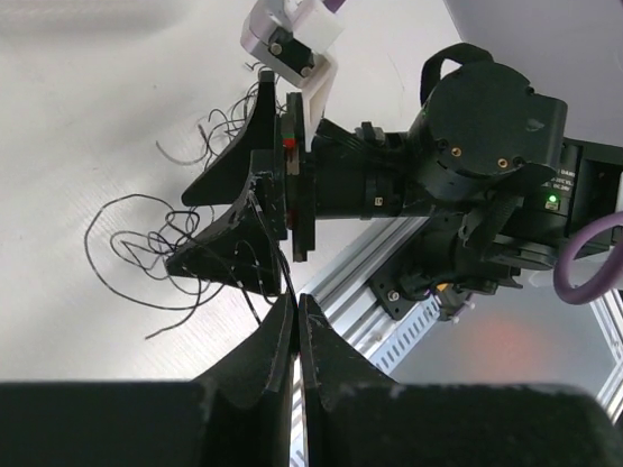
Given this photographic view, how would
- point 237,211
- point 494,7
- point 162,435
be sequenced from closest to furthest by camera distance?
point 162,435
point 237,211
point 494,7

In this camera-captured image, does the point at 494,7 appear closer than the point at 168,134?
No

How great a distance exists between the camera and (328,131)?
0.265 m

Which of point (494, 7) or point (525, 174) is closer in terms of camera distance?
point (525, 174)

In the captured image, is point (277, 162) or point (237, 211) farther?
point (237, 211)

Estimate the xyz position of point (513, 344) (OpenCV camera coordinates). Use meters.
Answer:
(0.312, 0.171, 0.677)

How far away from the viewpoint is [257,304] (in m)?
0.473

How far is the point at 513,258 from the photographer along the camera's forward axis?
0.921ft

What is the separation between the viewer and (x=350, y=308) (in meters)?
0.534

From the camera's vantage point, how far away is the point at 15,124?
36.6cm

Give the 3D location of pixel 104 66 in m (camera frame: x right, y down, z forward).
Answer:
(-0.190, -0.153, 0.403)

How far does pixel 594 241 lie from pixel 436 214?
0.093m

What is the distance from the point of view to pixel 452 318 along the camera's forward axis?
0.613 metres

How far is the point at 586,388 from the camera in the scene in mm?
771

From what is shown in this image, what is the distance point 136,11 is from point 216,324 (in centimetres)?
31.3

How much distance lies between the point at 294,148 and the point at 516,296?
22.21 inches

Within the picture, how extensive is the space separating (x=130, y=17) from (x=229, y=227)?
27.8cm

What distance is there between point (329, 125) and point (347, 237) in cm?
28.0

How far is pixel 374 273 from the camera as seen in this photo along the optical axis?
545 mm

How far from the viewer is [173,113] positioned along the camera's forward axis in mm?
433

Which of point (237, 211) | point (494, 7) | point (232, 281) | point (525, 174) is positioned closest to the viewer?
point (525, 174)

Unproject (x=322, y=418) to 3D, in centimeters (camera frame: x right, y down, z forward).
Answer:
(0.1, 1.8, 4.3)

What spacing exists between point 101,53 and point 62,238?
0.566ft
